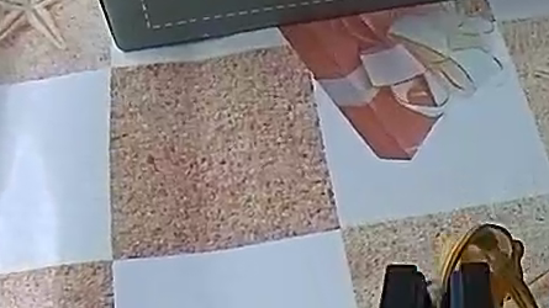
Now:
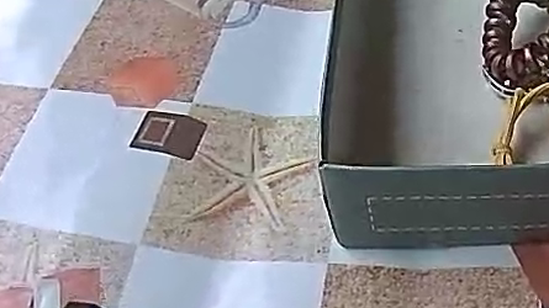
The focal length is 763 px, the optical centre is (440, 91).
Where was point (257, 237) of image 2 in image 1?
[41, 57]
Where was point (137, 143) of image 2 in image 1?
out of view
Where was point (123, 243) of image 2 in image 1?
out of view
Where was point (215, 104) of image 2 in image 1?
out of view
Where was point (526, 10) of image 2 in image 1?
out of view
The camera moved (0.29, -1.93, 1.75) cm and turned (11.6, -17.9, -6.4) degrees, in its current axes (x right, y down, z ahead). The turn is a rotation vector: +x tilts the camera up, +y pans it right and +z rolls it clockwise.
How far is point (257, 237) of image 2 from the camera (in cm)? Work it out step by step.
Match in image 1: (41, 57)
Lens distortion: too large to triangulate
Estimated depth ≈ 23.3 cm
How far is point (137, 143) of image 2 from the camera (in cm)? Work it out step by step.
Match in image 1: out of view, so can't triangulate
Estimated depth ≈ 25.8 cm
